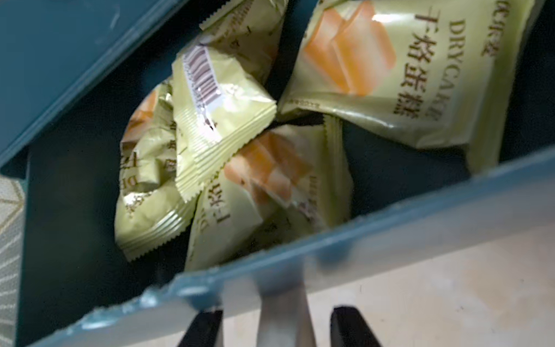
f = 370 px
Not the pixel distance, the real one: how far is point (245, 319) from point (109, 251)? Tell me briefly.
The distance of point (245, 319) from point (109, 251) is about 11.5 cm.
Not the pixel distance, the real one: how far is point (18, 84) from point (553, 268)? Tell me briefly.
The distance of point (18, 84) from point (553, 268) is about 20.8 cm.
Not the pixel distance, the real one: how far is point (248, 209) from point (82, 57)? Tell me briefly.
The distance of point (248, 209) from point (82, 57) is about 6.7 cm.
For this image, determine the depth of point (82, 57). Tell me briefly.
In camera coordinates, point (82, 57) has a depth of 9.7 cm.
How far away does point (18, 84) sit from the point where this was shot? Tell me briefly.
The distance between the lens and point (18, 84) is 10.1 cm.
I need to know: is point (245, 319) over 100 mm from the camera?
yes
